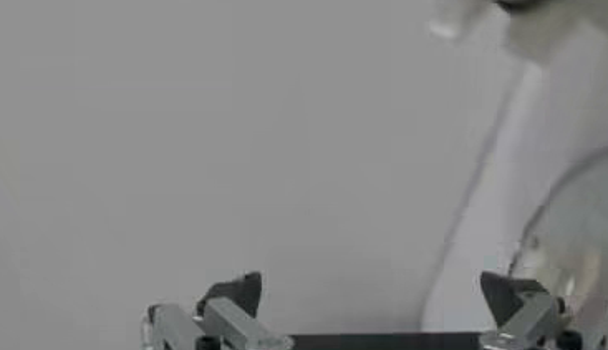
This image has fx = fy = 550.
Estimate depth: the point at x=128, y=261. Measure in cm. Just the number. 78.3
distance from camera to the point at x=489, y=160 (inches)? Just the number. 27.3
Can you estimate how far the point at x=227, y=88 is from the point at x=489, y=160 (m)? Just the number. 0.351
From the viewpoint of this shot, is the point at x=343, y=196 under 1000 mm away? Yep.
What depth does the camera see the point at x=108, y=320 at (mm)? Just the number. 811
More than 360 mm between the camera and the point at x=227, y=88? Yep.
